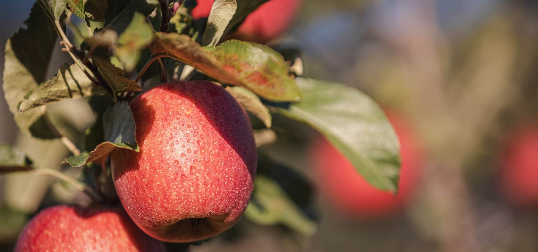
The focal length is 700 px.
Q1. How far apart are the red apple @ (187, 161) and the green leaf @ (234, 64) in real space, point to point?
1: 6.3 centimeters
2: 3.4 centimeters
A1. 1

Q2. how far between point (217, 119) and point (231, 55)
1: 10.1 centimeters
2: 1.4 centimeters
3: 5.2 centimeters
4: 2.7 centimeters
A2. 3

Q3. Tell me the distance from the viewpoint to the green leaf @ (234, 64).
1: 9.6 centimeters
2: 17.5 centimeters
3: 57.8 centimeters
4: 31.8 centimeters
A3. 4

